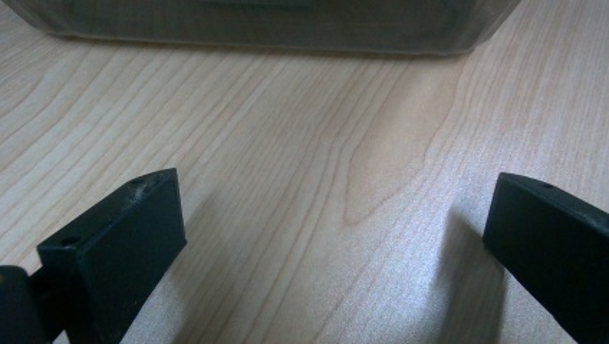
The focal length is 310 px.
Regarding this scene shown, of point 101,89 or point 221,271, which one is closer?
point 221,271

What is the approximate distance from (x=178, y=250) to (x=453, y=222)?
8.5 cm

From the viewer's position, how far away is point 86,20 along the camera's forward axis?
0.386ft

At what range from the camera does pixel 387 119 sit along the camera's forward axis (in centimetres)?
11.6

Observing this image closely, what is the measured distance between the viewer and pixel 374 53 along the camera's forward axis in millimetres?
130

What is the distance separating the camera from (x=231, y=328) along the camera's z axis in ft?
0.281

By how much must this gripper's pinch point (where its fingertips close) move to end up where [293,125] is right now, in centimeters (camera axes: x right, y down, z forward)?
(-1.4, -2.4, 0.3)

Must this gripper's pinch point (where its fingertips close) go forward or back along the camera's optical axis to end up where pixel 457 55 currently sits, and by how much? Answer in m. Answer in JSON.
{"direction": "forward", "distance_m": 0.018}

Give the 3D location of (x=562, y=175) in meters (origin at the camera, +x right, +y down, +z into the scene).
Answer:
(0.090, 0.001, 0.106)

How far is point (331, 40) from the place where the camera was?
0.121 m

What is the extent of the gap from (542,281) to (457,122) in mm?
64

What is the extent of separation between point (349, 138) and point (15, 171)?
0.116 meters

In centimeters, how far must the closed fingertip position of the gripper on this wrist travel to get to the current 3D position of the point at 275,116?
3.5

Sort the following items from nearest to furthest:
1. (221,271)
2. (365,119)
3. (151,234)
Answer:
1. (151,234)
2. (221,271)
3. (365,119)

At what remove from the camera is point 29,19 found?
123mm

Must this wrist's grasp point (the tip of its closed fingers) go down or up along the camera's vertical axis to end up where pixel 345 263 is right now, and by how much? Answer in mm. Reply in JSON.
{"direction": "down", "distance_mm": 21}

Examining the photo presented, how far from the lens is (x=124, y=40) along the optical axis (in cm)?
13.2

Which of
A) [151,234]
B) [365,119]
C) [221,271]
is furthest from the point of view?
[365,119]

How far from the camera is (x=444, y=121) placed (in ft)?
0.380

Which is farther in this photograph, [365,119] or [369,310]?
[365,119]

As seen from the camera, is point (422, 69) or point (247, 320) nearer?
point (247, 320)

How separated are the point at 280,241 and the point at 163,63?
0.088m

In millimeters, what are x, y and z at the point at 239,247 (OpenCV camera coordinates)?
(-20, 23, 95)

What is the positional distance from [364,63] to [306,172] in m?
0.055

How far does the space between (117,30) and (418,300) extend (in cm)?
14.5

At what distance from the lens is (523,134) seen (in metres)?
0.113

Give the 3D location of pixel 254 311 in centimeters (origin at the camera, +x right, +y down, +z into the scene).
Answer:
(-1.4, 4.0, 8.8)
